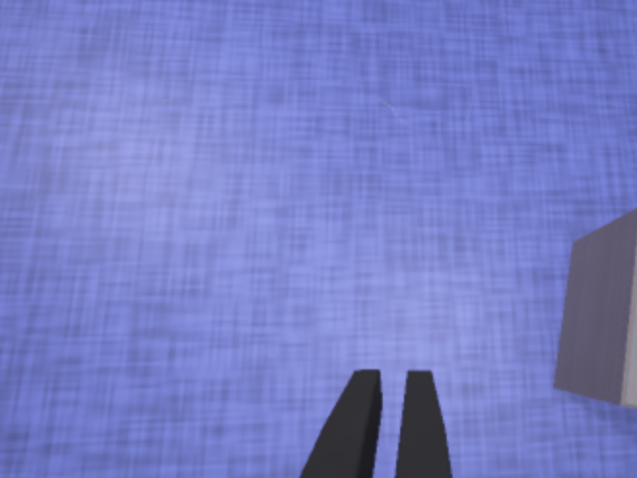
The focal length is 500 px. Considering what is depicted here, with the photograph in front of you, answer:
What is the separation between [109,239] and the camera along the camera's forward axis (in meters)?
0.168

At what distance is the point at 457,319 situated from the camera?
0.148 metres

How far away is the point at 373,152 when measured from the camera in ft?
0.534

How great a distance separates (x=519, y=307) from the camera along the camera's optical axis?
14.6cm

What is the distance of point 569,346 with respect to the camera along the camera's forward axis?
132 mm

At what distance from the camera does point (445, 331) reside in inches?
5.82

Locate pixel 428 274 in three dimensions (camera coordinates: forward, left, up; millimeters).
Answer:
(152, -35, -11)

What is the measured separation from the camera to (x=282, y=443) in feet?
0.487

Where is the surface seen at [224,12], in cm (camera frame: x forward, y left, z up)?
(18.0, 3.0, 7.8)

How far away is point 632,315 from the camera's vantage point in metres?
0.099

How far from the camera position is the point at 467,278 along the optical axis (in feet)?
0.492
